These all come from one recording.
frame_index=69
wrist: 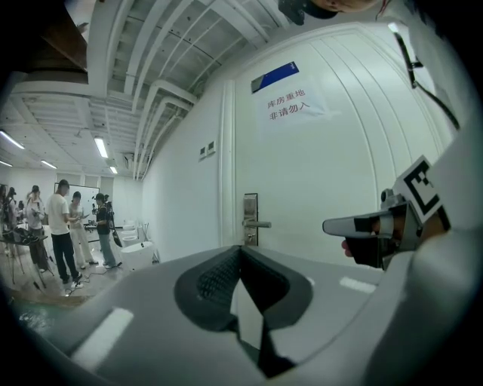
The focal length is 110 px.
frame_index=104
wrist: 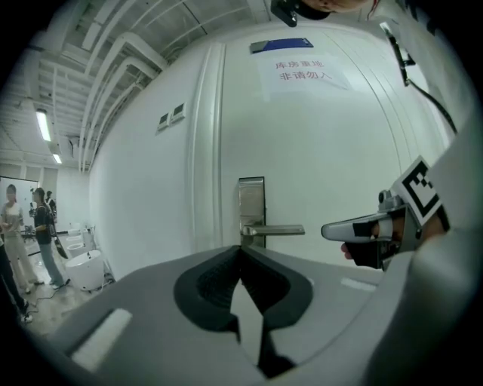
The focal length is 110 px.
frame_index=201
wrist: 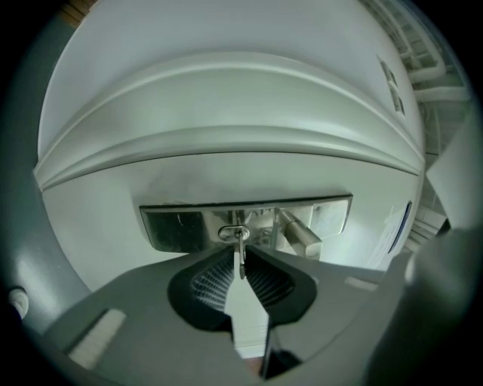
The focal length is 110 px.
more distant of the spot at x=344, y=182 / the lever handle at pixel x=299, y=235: the spot at x=344, y=182
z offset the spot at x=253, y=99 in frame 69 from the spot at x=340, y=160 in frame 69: 23 centimeters
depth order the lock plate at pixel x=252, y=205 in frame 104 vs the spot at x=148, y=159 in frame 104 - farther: the spot at x=148, y=159 in frame 104
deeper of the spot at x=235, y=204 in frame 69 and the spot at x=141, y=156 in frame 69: the spot at x=141, y=156 in frame 69
